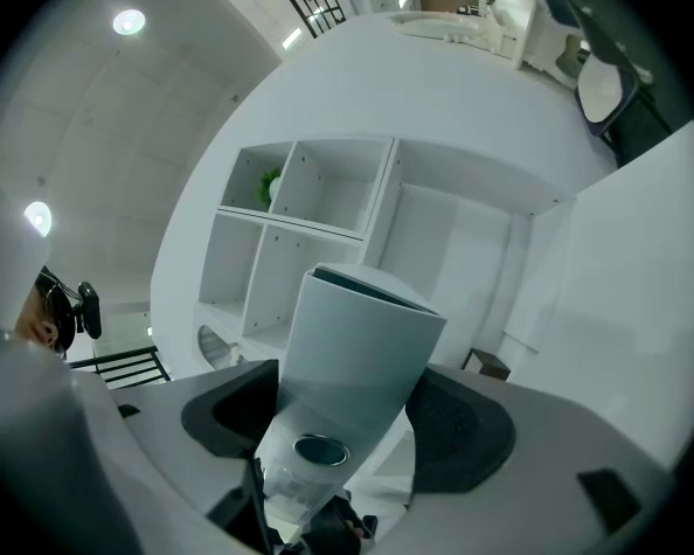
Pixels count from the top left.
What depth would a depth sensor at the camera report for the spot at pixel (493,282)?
~19.2 inches.
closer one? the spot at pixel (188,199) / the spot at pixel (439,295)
The spot at pixel (439,295).
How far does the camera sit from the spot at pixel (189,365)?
~42.6 inches.
